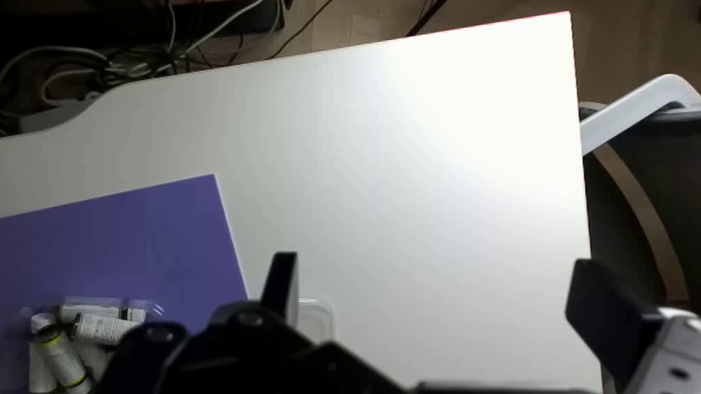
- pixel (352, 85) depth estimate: 52.4 cm
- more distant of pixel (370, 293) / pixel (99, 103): Pixel (370, 293)
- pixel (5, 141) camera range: 46.4 cm
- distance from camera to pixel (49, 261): 48.2 cm
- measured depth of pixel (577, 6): 149.6 cm
